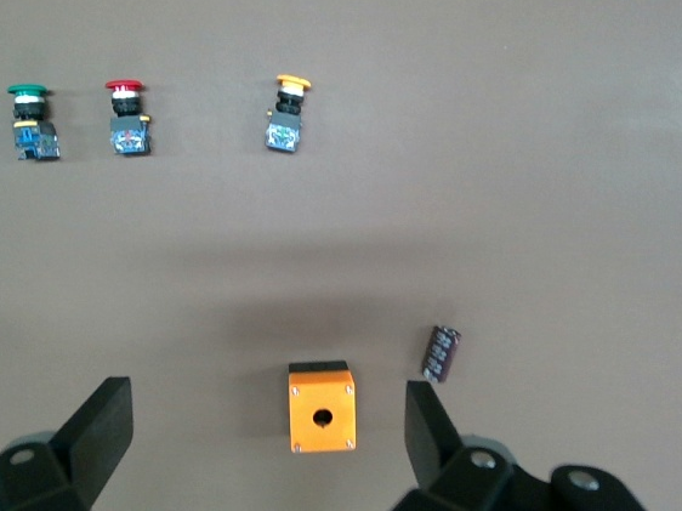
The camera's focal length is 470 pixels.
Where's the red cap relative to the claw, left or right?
left

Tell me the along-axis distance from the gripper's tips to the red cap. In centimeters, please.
about 35.9 cm

